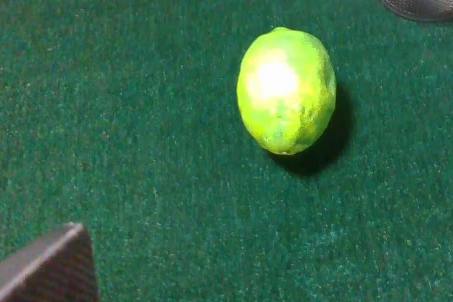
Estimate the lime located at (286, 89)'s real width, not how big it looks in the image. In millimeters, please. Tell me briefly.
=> Something like 61 mm.
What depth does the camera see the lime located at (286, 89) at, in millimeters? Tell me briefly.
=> Somewhere near 360 mm.
